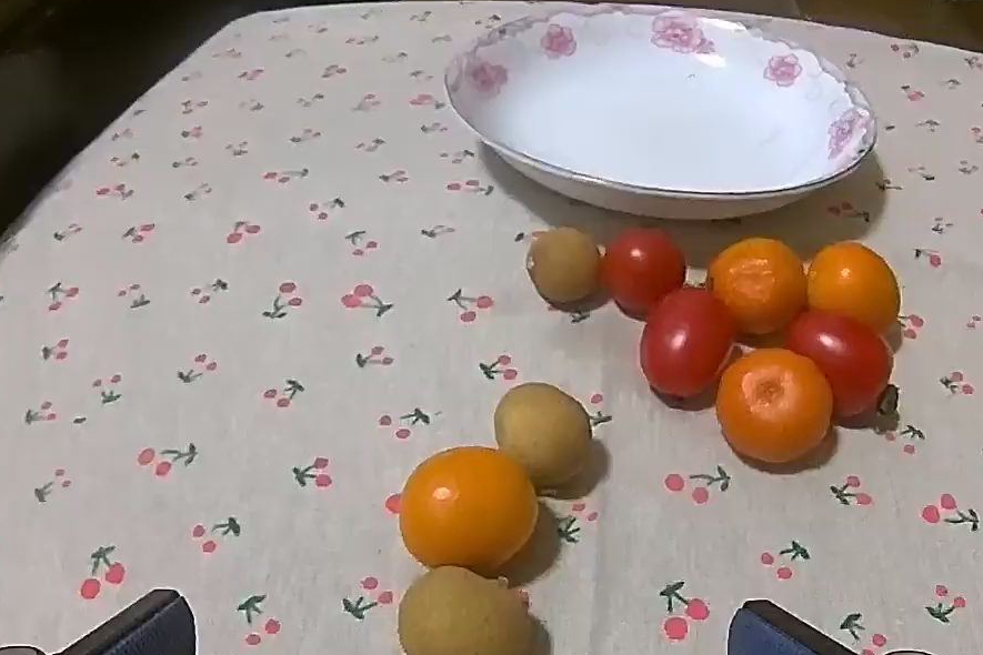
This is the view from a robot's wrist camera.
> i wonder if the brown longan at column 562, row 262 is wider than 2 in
No.
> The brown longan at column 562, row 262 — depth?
It's 27.9 cm away.
